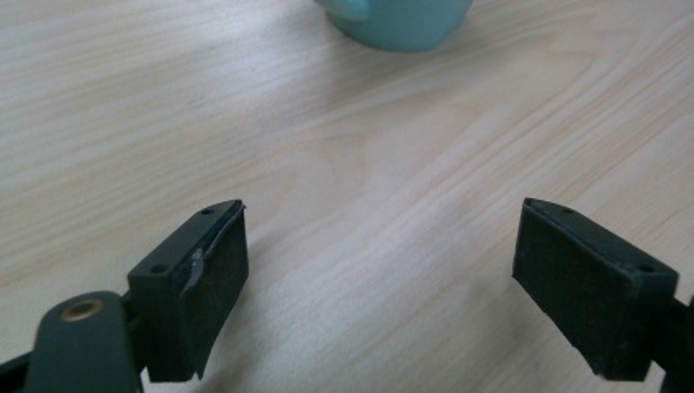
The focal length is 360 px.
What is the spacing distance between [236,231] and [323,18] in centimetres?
13.0

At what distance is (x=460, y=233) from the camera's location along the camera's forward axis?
0.12m

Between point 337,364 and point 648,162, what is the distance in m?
0.15

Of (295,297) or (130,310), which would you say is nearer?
(130,310)

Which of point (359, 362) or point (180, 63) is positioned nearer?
point (359, 362)

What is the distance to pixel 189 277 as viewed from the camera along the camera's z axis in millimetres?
67

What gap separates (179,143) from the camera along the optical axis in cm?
12.8

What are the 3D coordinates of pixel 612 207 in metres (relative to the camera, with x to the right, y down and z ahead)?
(0.100, 0.004, 0.132)

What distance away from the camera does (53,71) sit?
0.14 m

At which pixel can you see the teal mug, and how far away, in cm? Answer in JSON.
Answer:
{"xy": [400, 20], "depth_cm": 14.8}

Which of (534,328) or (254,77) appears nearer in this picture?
(534,328)

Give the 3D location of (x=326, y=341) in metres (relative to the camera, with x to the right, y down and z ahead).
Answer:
(-0.006, 0.041, 0.100)

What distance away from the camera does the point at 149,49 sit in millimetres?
152

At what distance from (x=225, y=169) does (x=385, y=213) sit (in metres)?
0.06

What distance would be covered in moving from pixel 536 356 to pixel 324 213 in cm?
7.7

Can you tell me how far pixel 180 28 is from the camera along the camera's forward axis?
161 millimetres

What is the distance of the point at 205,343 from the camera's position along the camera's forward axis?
2.81 inches

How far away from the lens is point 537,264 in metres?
0.09
